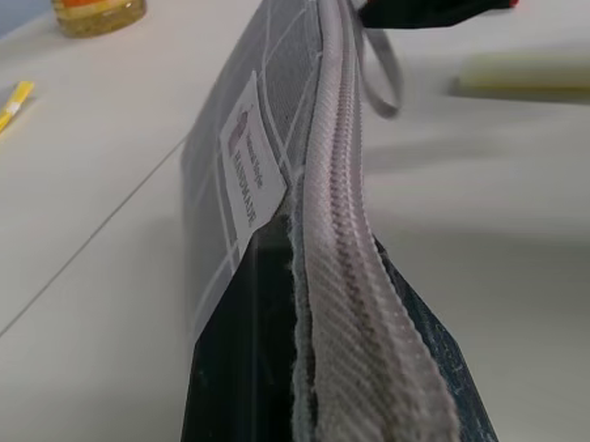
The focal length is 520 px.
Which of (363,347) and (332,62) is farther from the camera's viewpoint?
(332,62)

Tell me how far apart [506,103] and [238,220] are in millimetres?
225

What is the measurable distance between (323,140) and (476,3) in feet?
0.317

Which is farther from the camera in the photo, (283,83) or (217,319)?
(283,83)

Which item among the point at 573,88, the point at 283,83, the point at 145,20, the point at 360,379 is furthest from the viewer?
the point at 145,20

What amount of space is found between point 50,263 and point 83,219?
0.034 meters

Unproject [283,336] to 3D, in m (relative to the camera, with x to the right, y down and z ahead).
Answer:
(-0.002, 0.014, 0.063)

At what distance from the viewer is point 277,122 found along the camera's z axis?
4.78 inches

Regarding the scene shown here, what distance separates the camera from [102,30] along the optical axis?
53.1 cm

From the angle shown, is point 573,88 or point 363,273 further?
point 573,88

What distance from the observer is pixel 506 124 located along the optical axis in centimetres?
27.9

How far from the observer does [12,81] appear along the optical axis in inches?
18.24

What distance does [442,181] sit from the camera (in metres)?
0.250

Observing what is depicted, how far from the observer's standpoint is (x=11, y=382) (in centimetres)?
19.9

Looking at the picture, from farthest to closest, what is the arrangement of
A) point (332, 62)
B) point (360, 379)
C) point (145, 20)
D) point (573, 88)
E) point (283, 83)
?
1. point (145, 20)
2. point (573, 88)
3. point (283, 83)
4. point (332, 62)
5. point (360, 379)

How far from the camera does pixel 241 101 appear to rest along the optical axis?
149mm

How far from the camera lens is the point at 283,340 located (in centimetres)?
6.3

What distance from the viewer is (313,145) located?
3.18 inches

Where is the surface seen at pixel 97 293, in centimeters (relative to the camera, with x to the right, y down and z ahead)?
(-8.8, 3.3, 23.0)

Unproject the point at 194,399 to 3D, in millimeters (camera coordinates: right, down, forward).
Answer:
(-13, 22, 65)

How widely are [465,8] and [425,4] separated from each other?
0.011 metres
